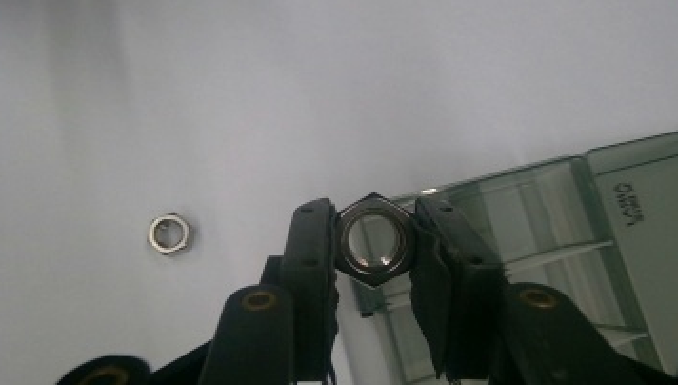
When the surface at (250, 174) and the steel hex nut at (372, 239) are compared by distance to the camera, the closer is the steel hex nut at (372, 239).
